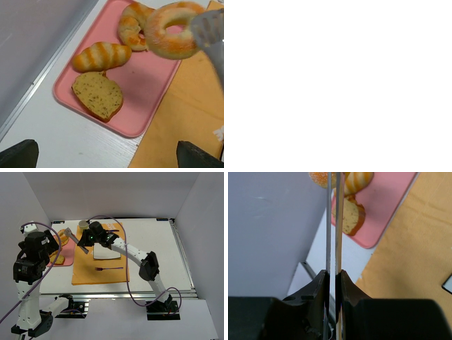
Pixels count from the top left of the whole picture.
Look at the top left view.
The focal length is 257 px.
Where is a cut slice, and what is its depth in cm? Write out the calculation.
Pixel: (97, 94)
Edge pixels: (79, 75), (116, 112)
Size in pixels = sqrt((116 - 79)**2 + (112 - 75)**2) = 52 px
Real size ~ 11.2 cm
Distance = focal length * real size / size in pixels = 257 * 11.2 / 52 = 55.4 cm
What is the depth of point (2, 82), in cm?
49.7
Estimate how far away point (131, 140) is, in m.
0.544
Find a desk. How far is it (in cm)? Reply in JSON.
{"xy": [74, 154], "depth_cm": 53.0}
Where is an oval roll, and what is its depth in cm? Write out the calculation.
Pixel: (102, 56)
Edge pixels: (72, 58), (130, 54)
Size in pixels = sqrt((130 - 72)**2 + (58 - 54)**2) = 58 px
Real size ~ 12.9 cm
Distance = focal length * real size / size in pixels = 257 * 12.9 / 58 = 57.2 cm
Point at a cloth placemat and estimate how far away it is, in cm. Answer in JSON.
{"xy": [179, 135], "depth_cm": 54.8}
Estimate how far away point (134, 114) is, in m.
0.556
